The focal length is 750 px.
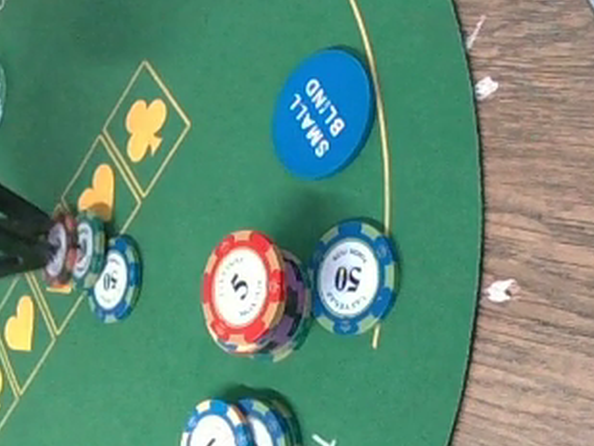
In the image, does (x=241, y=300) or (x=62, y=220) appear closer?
(x=241, y=300)

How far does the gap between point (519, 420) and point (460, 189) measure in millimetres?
75

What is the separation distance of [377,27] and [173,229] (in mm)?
128

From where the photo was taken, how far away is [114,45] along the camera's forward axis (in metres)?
0.40

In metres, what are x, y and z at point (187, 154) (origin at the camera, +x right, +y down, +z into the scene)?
(-0.048, -0.030, 0.341)

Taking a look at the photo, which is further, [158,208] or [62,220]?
[62,220]

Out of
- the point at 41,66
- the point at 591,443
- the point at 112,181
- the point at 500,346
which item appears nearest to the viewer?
the point at 591,443

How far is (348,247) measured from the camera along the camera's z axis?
263mm

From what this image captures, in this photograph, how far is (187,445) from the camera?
297 millimetres

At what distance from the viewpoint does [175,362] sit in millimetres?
324

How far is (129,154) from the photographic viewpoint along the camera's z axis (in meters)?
0.37

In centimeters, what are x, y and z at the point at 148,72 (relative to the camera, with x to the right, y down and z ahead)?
(-7.0, -7.2, 37.1)

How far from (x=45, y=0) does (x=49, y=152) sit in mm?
95

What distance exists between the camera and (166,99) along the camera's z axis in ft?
1.17

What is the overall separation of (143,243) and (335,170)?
4.67 inches

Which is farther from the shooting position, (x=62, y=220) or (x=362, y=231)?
(x=62, y=220)

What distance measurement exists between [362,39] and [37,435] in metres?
0.26

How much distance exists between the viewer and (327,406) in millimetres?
263

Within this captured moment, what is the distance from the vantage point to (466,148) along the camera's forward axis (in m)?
0.24

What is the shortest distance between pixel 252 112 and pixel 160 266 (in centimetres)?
8.2

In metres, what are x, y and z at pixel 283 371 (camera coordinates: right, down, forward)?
(-0.005, 0.056, 0.280)

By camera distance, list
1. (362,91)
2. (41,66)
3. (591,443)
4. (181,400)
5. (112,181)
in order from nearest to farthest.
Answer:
(591,443) → (362,91) → (181,400) → (112,181) → (41,66)

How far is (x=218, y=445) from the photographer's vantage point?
284 millimetres
